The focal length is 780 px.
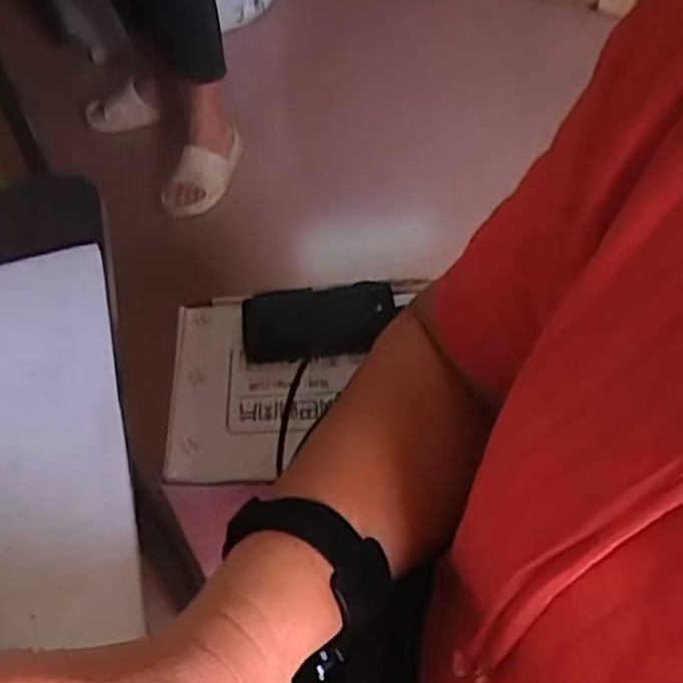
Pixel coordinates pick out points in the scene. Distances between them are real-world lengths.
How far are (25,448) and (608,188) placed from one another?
0.271 meters

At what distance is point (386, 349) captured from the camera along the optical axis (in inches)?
15.63

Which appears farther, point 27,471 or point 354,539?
point 27,471

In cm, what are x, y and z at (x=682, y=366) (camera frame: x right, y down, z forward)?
(9.6, 0.8, 22.3)

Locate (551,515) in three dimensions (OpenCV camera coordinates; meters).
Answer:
(0.067, 0.056, 0.245)

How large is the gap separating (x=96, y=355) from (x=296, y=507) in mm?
141

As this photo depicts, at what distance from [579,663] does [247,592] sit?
116mm

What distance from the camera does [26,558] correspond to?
32.1cm

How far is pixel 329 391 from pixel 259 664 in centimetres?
52.3

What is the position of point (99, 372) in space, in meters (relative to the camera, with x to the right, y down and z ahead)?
(-0.120, 0.016, 0.380)

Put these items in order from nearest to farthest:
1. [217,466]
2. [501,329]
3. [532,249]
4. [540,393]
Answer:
[540,393] < [532,249] < [501,329] < [217,466]

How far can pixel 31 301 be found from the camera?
1.367 ft

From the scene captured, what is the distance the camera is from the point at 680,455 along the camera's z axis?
21.3 centimetres

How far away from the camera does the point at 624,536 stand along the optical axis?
0.725ft

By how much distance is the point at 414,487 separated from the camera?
33.1 centimetres

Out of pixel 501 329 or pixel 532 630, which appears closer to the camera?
pixel 532 630

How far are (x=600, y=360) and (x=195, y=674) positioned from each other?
0.161 m

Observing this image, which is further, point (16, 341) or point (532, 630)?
point (16, 341)

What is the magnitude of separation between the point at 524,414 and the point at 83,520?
0.643 feet

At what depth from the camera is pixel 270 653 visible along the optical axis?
0.258m

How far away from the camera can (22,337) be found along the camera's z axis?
40.0cm

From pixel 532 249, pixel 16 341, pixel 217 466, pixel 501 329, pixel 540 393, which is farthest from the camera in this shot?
pixel 217 466

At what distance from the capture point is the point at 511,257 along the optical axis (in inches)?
12.86
